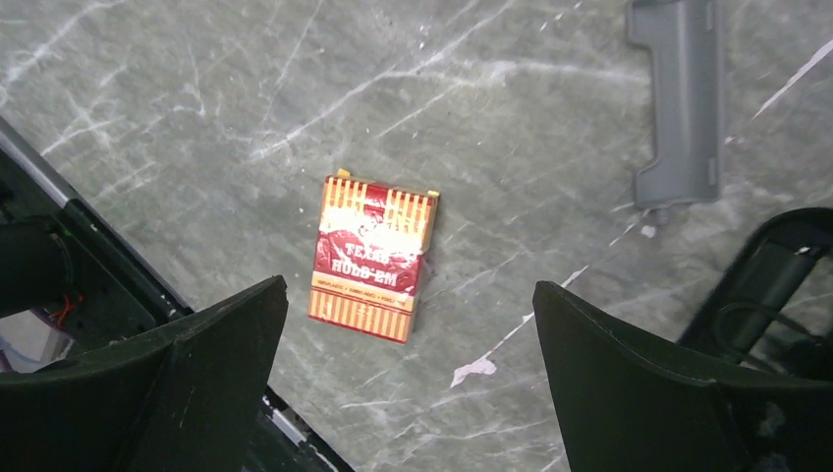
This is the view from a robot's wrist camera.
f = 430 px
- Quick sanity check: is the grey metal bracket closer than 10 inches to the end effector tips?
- Yes
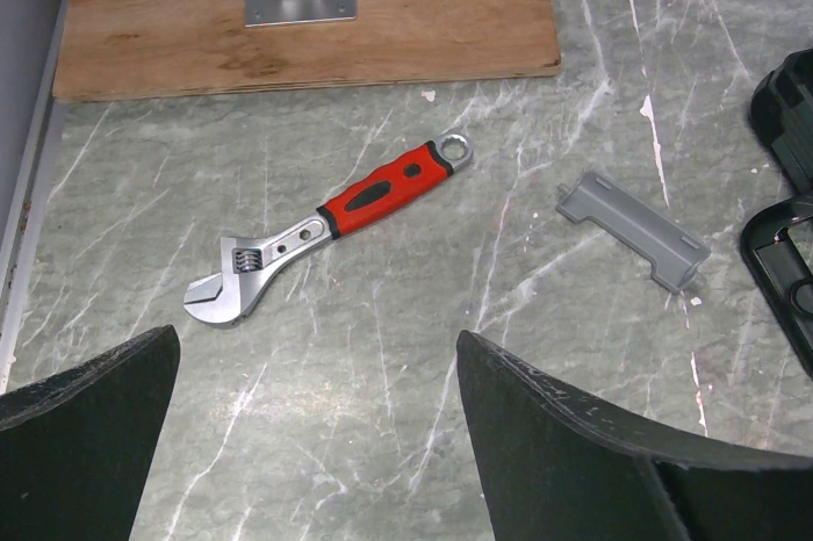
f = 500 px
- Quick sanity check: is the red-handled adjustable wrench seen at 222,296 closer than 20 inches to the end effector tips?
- Yes
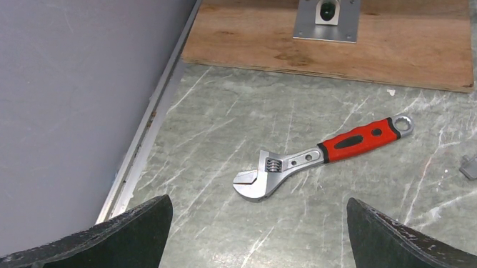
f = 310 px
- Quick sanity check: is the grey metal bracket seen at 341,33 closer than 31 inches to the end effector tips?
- Yes
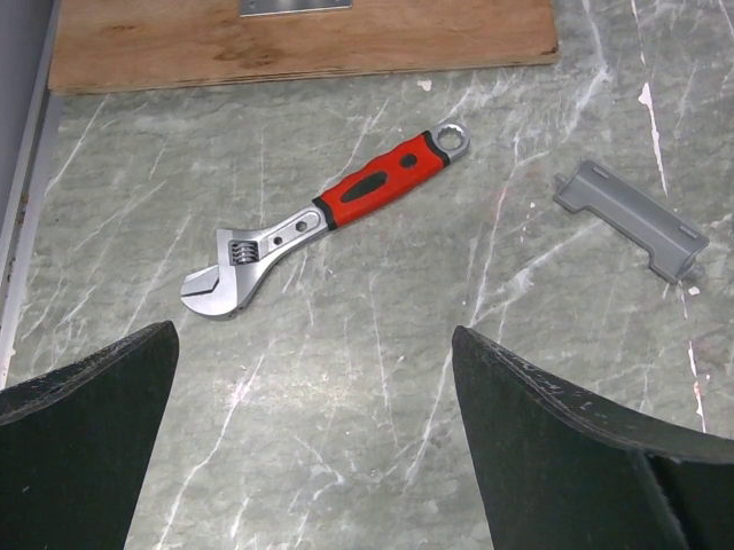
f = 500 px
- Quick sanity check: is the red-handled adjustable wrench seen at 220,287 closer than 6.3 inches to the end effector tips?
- No
